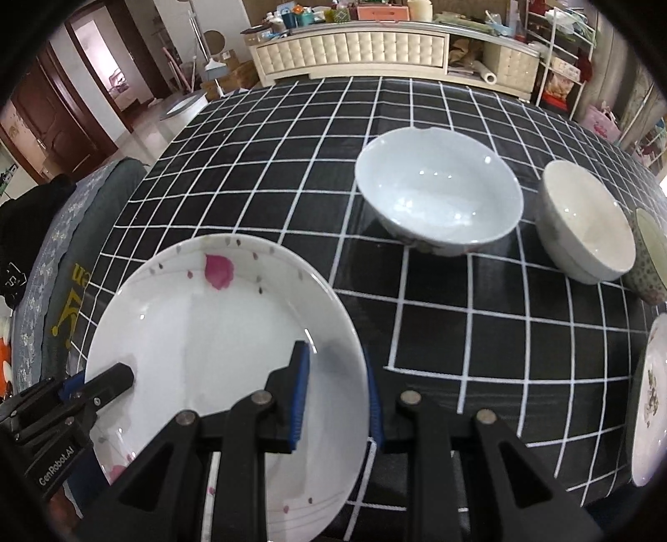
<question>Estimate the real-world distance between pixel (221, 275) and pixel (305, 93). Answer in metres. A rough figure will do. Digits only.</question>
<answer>0.35</answer>
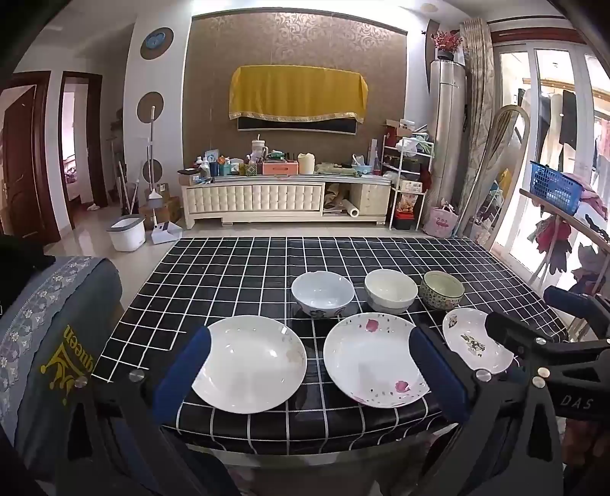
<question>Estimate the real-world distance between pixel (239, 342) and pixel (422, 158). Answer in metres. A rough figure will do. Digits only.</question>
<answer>2.00</answer>
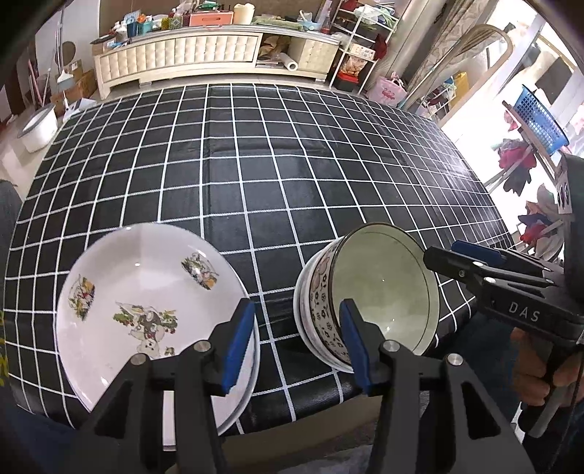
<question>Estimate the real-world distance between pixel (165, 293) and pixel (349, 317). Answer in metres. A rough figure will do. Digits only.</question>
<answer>0.15</answer>
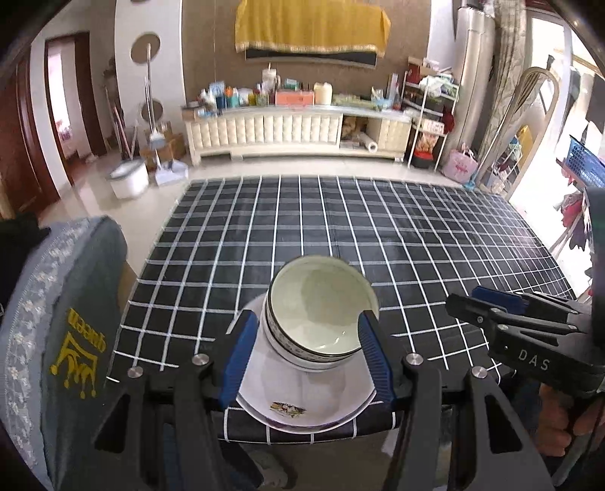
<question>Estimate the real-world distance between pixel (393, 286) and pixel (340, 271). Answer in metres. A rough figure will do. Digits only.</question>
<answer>0.21</answer>
